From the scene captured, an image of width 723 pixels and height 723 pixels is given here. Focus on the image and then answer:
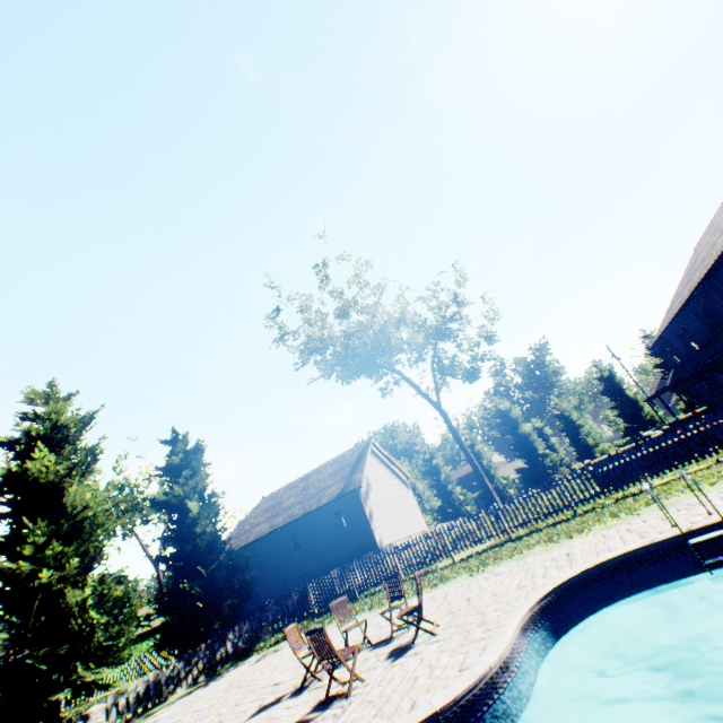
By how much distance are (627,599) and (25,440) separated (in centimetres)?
2102

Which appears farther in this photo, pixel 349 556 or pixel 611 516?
pixel 349 556

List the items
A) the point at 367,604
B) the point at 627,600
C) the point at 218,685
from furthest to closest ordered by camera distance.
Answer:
the point at 367,604, the point at 218,685, the point at 627,600

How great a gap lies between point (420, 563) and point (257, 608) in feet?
34.0

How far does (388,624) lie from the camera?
9.73 m

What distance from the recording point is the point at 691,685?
6.30 m

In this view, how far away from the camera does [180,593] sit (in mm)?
17906

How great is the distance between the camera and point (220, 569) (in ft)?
64.6

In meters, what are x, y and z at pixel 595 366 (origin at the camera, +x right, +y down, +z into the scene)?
(25.61, 0.56, 39.50)

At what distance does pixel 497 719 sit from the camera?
4.74 metres

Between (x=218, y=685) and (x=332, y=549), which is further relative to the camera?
(x=332, y=549)

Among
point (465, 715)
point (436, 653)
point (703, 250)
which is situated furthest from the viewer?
point (703, 250)

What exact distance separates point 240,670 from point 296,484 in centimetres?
2585

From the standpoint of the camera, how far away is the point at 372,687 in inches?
241

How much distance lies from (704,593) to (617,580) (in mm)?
1305

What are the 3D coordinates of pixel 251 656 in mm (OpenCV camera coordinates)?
(-4351, 11670, 14281)

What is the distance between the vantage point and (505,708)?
486 cm

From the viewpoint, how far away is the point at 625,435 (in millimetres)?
37312

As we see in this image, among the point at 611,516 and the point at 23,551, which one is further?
the point at 23,551

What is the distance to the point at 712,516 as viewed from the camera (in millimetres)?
6965

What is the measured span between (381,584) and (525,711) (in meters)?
14.1

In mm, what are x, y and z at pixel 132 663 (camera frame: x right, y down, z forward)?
(-15207, 20089, 24031)

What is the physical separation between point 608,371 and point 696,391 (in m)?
9.64
